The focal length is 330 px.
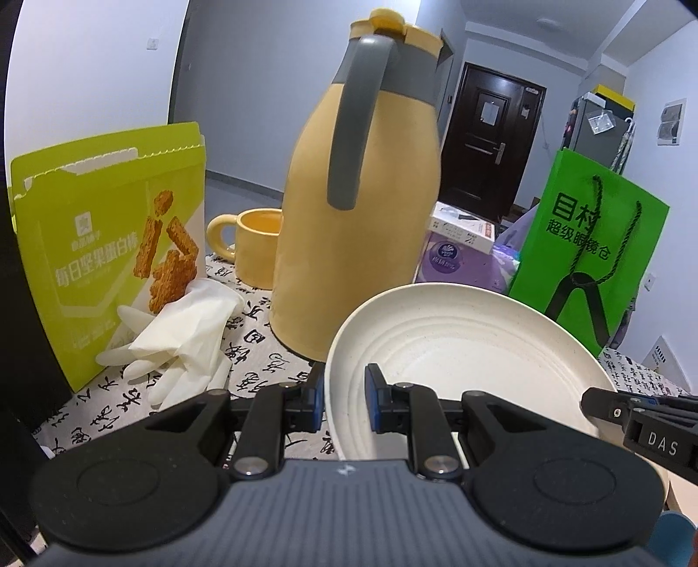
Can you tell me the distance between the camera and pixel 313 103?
2.48 m

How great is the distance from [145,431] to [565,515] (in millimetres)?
87

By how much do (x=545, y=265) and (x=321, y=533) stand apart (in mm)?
415

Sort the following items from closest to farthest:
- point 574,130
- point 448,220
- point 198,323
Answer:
1. point 198,323
2. point 448,220
3. point 574,130

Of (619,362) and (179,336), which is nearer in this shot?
(179,336)

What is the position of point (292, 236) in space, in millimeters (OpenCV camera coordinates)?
(-46, -45, 270)

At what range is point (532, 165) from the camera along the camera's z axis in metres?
3.70

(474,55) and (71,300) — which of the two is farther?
(474,55)

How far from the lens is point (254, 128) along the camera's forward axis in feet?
9.29

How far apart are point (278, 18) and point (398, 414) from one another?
11.262 ft

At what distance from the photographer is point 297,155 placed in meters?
0.25

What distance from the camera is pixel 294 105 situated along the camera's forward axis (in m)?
2.56

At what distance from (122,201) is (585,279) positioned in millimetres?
506

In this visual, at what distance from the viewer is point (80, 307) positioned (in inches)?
7.56

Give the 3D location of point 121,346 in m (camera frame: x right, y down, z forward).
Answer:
(-0.208, 0.052, 0.245)

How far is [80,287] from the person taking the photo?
0.19 meters

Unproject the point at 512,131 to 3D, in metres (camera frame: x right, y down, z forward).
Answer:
(2.245, -2.150, 3.648)

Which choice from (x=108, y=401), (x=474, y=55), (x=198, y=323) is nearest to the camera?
(x=108, y=401)

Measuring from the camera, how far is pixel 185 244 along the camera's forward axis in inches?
12.04

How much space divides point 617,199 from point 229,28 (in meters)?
3.79

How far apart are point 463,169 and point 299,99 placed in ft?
8.61

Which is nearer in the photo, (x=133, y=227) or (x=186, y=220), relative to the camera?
(x=133, y=227)

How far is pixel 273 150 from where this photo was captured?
2838 mm
